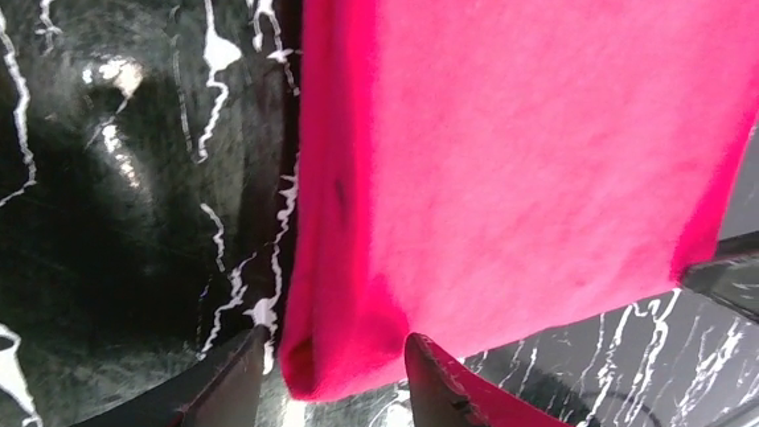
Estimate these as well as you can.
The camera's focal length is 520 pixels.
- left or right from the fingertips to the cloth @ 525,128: right
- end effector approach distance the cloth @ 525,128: 0.06 m
